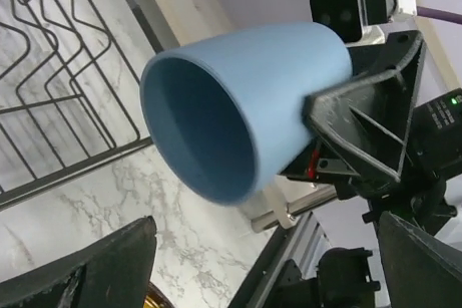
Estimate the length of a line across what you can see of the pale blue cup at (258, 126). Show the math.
True span ≈ 7.2 cm
Endpoints: (231, 33), (273, 178)
Span in the image = √((273 - 231)² + (178 - 33)²) = 151 px
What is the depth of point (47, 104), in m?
0.379
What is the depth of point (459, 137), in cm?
30.5
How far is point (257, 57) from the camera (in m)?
0.177
